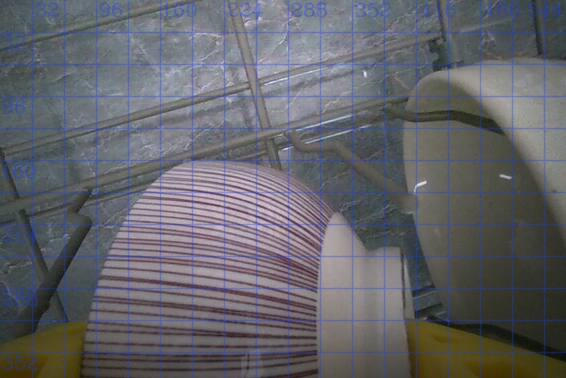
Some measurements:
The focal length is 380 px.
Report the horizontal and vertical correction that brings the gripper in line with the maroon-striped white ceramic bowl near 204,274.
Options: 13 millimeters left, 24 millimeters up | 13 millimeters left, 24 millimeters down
13 millimeters left, 24 millimeters up
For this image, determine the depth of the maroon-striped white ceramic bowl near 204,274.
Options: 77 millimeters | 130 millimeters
77 millimeters
